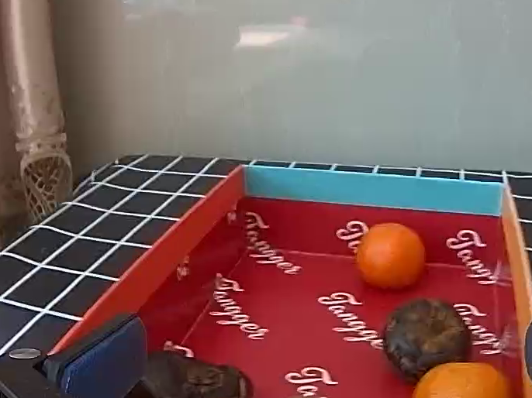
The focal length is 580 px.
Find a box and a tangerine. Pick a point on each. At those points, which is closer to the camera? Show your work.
Box: pixel (517, 257), depth ≈ 25.1 cm
Tangerine: pixel (391, 255), depth ≈ 30.6 cm
Comparison: 25.1 < 30.6
Answer: box
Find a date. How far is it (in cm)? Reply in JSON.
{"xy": [195, 396], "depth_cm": 19.8}
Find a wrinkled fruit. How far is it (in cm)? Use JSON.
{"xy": [426, 338], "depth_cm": 23.9}
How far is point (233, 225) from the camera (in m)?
0.338
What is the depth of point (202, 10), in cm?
54.5
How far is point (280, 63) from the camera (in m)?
0.549
